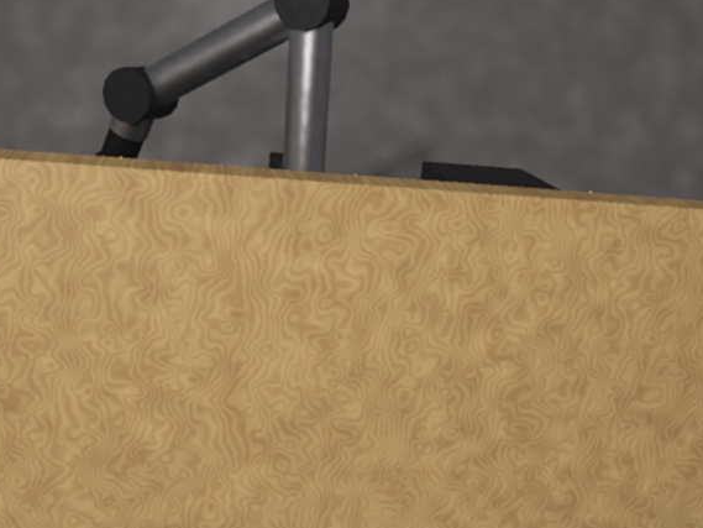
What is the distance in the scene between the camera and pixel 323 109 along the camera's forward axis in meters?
1.219

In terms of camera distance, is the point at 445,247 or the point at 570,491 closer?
the point at 445,247

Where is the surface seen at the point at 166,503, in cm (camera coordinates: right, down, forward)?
(-8.6, 11.1, 36.5)

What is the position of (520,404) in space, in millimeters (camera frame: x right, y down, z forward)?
(81, 67, 381)

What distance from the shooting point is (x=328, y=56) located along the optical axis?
1199 mm

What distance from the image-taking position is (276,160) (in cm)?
220.0

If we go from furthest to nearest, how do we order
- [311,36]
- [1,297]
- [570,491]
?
[311,36], [570,491], [1,297]

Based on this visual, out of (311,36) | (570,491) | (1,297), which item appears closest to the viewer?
(1,297)

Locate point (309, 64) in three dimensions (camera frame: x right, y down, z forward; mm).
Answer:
(-63, -296, 1188)

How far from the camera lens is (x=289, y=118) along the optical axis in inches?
48.06

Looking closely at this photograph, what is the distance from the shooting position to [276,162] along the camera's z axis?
216.4 cm

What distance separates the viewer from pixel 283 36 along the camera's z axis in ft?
3.933

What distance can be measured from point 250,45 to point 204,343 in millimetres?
939

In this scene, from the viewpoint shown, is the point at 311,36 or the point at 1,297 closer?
the point at 1,297

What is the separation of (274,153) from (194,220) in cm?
199.4

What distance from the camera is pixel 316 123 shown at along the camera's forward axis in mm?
1217

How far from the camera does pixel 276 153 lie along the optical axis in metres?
2.295

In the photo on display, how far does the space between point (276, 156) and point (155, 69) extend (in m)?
1.008

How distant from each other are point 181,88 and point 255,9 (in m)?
0.173

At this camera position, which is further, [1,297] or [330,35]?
[330,35]

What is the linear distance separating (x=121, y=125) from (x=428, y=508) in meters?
1.049

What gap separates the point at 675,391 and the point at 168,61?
103.3 centimetres

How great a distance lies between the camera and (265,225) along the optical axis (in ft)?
1.091
